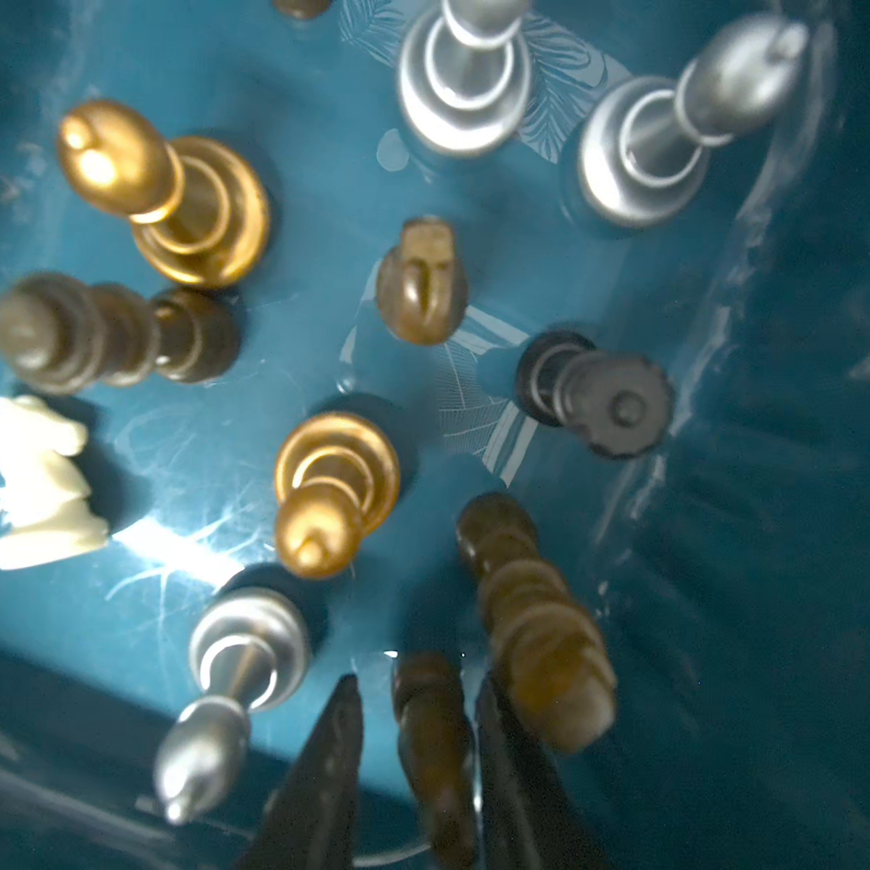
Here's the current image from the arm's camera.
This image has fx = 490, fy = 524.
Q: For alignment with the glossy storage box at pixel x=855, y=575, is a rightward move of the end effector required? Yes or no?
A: Yes
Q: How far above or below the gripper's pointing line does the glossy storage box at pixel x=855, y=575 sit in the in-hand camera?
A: Up: 3.9 cm
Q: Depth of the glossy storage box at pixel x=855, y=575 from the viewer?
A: About 6.9 cm
